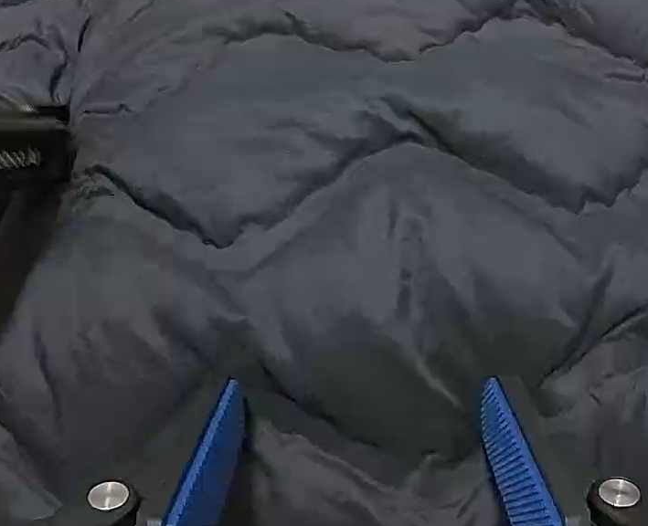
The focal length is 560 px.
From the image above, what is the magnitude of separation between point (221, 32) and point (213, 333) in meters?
0.12

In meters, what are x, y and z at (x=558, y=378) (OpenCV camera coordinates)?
(0.055, 0.028, 0.123)

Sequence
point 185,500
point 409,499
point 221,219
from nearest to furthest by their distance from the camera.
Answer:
point 185,500 → point 409,499 → point 221,219

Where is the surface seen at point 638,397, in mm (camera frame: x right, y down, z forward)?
(72, 32, 113)

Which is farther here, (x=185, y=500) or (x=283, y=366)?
(x=283, y=366)

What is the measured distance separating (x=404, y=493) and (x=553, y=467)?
4.3 centimetres

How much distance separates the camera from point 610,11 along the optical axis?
16.8 cm

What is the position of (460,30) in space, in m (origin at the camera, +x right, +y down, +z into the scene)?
(0.047, -0.081, 0.178)

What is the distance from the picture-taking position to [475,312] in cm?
12.3

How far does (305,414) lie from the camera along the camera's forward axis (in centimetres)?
12.9

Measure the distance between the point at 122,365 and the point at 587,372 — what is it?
0.373 feet

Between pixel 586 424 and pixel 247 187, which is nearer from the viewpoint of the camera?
pixel 586 424

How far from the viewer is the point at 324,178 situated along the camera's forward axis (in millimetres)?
150

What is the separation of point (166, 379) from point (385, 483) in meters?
0.06

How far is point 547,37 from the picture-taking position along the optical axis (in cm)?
17.3

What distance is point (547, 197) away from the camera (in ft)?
0.46

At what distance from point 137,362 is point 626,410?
0.386ft

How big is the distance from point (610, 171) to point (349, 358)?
0.289 feet

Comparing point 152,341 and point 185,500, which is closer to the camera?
point 185,500

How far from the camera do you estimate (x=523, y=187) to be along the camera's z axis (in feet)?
0.46

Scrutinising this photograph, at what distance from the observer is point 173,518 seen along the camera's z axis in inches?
2.83

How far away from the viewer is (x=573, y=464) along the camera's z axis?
81 mm

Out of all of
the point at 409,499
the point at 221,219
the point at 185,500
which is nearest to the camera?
the point at 185,500
